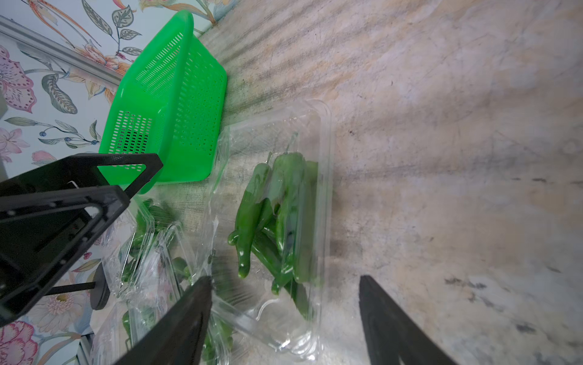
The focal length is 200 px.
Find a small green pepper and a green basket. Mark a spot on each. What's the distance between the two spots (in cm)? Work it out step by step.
Small green pepper: pixel (250, 207), depth ≈ 18.2 cm
Green basket: pixel (161, 100), depth ≈ 52.2 cm
Offset across the image ≈ 34.9 cm
Depth offset = 52.2 - 18.2 = 34.0 cm
Total distance = √(offset across the image² + depth offset²) = √(34.9² + 34.0²) = 48.7 cm
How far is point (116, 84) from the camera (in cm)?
66.9
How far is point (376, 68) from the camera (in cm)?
20.3
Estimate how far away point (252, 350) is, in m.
0.22
